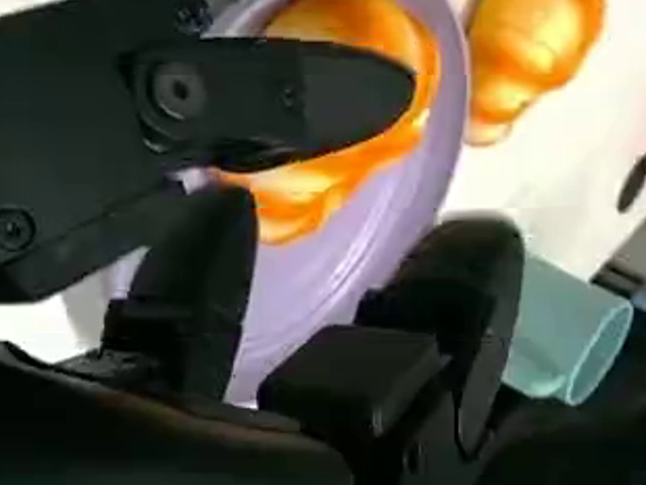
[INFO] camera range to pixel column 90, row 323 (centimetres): 30
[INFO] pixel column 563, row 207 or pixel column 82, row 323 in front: pixel column 82, row 323
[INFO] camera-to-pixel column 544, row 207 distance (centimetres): 57
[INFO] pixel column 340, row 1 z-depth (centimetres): 29
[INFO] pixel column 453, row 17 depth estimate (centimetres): 34
